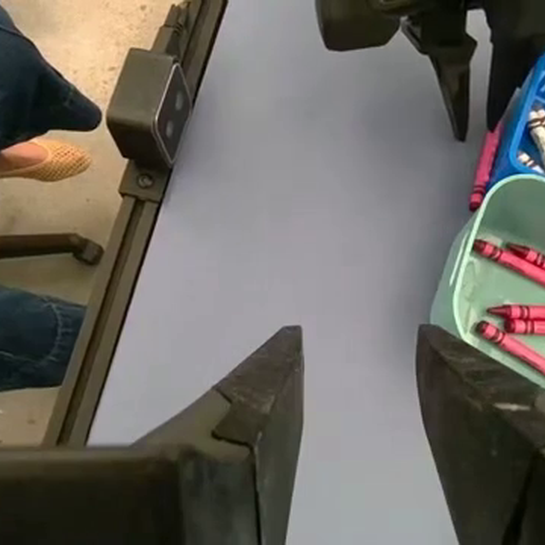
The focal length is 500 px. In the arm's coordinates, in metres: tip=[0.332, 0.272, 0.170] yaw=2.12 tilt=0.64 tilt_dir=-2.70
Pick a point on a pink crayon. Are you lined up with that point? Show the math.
Pink crayon: at (489, 332)
Where the gripper would land, going straight down: (310, 391)
Gap right in the picture: about 0.103 m
Gap up in the picture: about 0.033 m
Picture right, in the arm's axes = (cos(yaw), sin(yaw)) = (cos(2.12), sin(2.12)) = (-0.522, 0.853)
Picture up, in the arm's axes = (-sin(yaw), cos(yaw)) = (-0.853, -0.522)
Move = gap right * picture right + gap up * picture up = 0.103 * (-0.522, 0.853) + 0.033 * (-0.853, -0.522) = (-0.082, 0.071) m
Target = tip + move = (0.332, 0.272) + (-0.082, 0.071) = (0.250, 0.343) m
Length of the move = sqrt((-0.082)^2 + 0.071^2) = 0.108 m
Lined up (within 0.02 m)? 0.108 >= 0.02, so no
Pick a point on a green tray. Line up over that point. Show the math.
Green tray: at (533, 214)
Where the gripper would land, going straight down: (310, 391)
Gap right in the picture: about 0.123 m
Gap up in the picture: about 0.097 m
Picture right, in the arm's axes = (cos(yaw), sin(yaw)) = (cos(2.12), sin(2.12)) = (-0.522, 0.853)
Picture up, in the arm's axes = (-sin(yaw), cos(yaw)) = (-0.853, -0.522)
Move = gap right * picture right + gap up * picture up = 0.123 * (-0.522, 0.853) + 0.097 * (-0.853, -0.522) = (-0.147, 0.054) m
Target = tip + move = (0.332, 0.272) + (-0.147, 0.054) = (0.185, 0.326) m
Length of the move = sqrt((-0.147)^2 + 0.054^2) = 0.157 m
Already lined up (within 0.02 m)? 0.157 >= 0.02, so no
